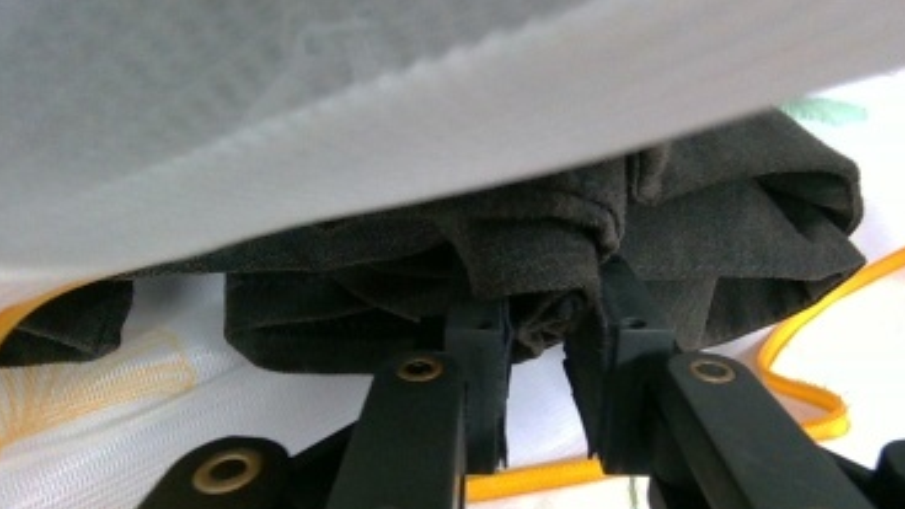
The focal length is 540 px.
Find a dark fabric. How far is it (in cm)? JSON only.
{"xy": [724, 210], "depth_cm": 11.4}
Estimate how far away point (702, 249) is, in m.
0.111
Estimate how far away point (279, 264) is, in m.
0.105
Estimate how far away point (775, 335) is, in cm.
18.1
